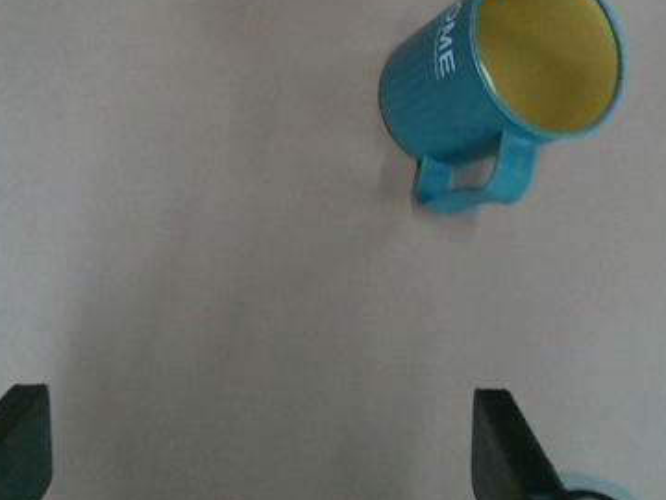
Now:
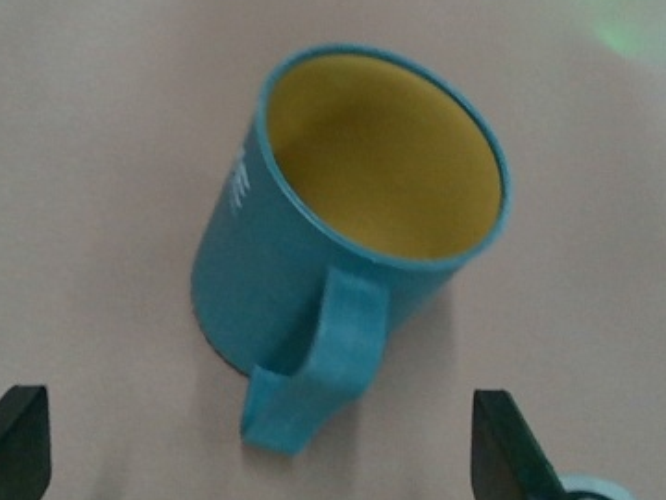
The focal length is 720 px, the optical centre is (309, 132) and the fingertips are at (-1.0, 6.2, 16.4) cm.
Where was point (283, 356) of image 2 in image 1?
[452, 157]
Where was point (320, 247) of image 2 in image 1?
[500, 119]
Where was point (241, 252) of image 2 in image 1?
[437, 101]
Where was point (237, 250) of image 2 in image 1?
[433, 98]
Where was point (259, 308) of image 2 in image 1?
[443, 133]
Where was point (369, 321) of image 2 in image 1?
[526, 165]
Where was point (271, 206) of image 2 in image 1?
[469, 85]
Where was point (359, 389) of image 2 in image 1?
[513, 199]
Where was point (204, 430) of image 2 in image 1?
[384, 191]
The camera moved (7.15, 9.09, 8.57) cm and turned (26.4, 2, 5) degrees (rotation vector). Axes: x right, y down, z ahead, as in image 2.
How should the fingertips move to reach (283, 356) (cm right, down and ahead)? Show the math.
Match in image 1: (452, 157)
Lens distortion: small
Without the rotation = (452, 157) rotated by (-26.4, -2, -5) degrees = (460, 505)
Shift in x = 460 - 283 = 177 px
Pixels from centre = 460 - 309 = 151 px
Depth = (focal length × move right - pixels from centre × move ahead) / shift = (720 × 7.15 - 151 × 8.57) / 177 = (5148 - 1294.07) / 177 = 3853.93 / 177 = 21.8 cm
Right of the camera = (x - centre x) × depth / focal length = (283 - 309) × 21.8 / 720 = -0.8 cm
Down from the camera = (y - centre y) × depth / focal length = (356 - 132) × 21.8 / 720 = 6.8 cm
Offset = (right, down, depth) - fingertips = (-0.8, 6.8, 21.8) - (-1.0, 6.2, 16.4) = (0.2, 0.6, 5.4) cm
Would closing now pinch that exact spot? no
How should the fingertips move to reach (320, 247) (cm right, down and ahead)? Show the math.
Match in image 1: (500, 119)
Lens distortion: small
Without the rotation = (500, 119) rotated by (-26.4, -2, -5) degrees = (504, 453)
Shift in y = 453 - 247 = 206 px
Pixels from centre = 453 - 132 = 321 px
Depth = (focal length × move down - pixels from centre × move ahead) / shift = (720 × 9.09 - 321 × 8.57) / 206 = (6544.8 - 2750.97) / 206 = 3793.83 / 206 = 18.4 cm
Right of the camera = (x - centre x) × depth / focal length = (320 - 309) × 18.4 / 720 = 0.3 cm
Down from the camera = (y - centre y) × depth / focal length = (247 - 132) × 18.4 / 720 = 2.9 cm
Offset = (right, down, depth) - fingertips = (0.3, 2.9, 18.4) - (-1.0, 6.2, 16.4) = (1.3, -3.3, 2.0) cm
Would closing now pinch that exact spot? no
